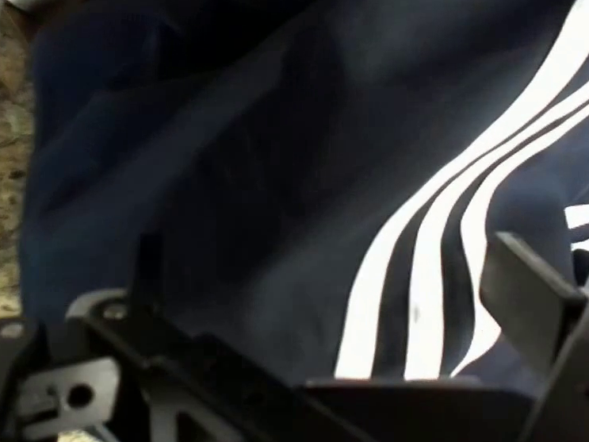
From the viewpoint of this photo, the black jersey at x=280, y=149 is 166 mm away.
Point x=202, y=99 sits 175 mm from the camera.
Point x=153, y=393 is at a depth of 94 mm.
